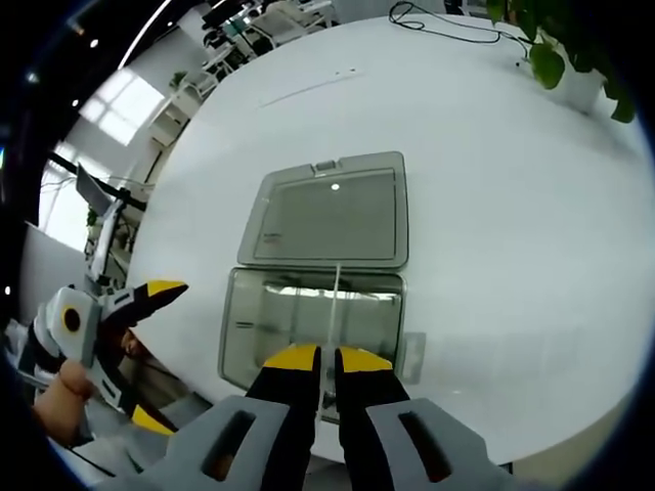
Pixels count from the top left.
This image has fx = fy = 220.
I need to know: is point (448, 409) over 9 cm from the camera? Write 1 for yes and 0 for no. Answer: 1
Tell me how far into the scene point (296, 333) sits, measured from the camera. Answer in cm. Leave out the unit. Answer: 19.9
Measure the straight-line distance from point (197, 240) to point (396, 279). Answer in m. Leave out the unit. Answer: 0.324
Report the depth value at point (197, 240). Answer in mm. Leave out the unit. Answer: 318
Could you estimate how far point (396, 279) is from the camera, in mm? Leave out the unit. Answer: 140
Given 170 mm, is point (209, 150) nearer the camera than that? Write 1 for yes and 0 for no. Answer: 0
